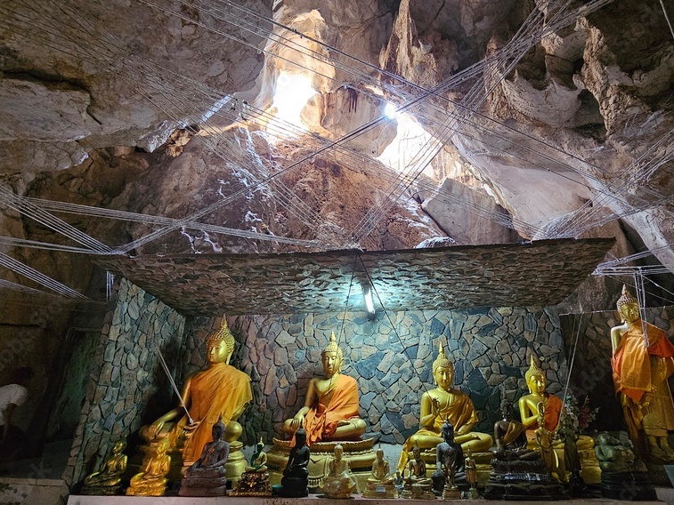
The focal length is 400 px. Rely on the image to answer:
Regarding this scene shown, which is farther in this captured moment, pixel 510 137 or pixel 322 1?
pixel 322 1

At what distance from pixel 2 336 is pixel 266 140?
817 cm

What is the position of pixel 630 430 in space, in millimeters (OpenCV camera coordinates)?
(4711, 2863, 5941)

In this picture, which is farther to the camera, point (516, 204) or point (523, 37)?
point (516, 204)

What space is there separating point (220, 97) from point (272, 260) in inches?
82.5

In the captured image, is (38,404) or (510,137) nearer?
(510,137)

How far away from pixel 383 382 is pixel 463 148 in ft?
16.0

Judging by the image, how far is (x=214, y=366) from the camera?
678 cm

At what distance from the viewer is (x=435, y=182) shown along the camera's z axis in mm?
11969

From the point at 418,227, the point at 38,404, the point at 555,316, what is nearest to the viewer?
the point at 555,316

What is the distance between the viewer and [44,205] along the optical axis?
5.51 m

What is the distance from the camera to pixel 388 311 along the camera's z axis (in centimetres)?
736

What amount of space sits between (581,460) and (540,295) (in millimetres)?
2408

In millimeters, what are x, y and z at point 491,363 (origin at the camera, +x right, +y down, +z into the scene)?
(2739, 1956, 6748)

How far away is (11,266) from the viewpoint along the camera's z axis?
19.3ft

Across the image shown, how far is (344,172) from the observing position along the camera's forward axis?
43.6 feet

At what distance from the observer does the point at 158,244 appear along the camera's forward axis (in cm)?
928

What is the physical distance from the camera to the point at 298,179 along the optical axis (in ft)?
42.1

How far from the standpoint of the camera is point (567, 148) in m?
5.81

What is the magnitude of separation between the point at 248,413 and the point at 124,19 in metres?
6.00

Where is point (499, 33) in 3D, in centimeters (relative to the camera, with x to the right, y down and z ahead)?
(260, -348, 623)

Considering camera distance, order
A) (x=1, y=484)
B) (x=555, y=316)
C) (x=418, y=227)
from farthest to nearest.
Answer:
(x=418, y=227) > (x=555, y=316) > (x=1, y=484)

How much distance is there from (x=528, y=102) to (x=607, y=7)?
55.6 inches
